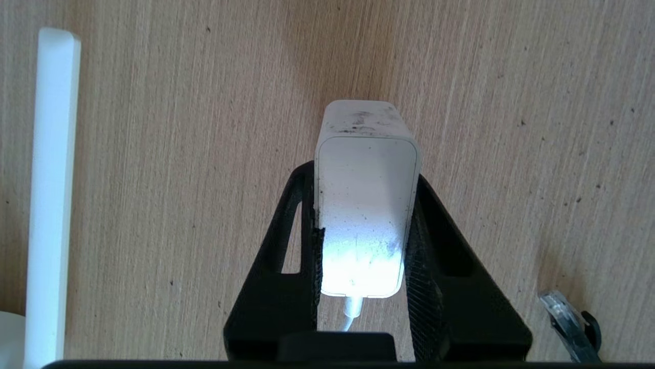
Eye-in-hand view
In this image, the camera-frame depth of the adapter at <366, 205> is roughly 9.8 cm.
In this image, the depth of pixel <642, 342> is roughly 16.3 cm.
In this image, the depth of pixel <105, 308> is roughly 18.9 cm.
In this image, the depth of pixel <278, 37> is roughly 16.0 cm.
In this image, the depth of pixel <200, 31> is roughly 16.3 cm.
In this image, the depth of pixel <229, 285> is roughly 18.1 cm.
